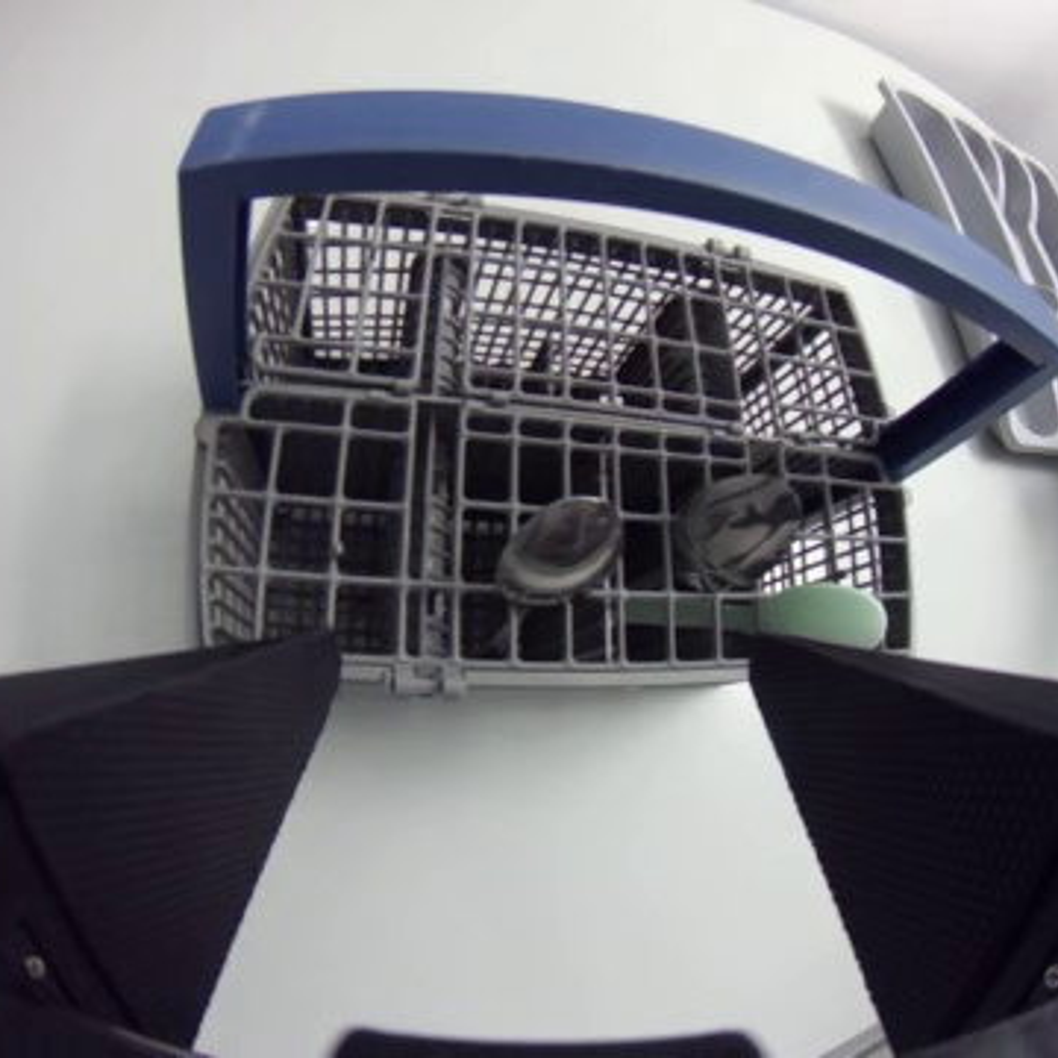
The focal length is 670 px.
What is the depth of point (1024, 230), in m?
0.530
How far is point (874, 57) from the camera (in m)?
0.611
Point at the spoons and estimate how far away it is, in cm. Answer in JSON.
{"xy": [568, 545], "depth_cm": 15.4}
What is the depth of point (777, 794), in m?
0.285
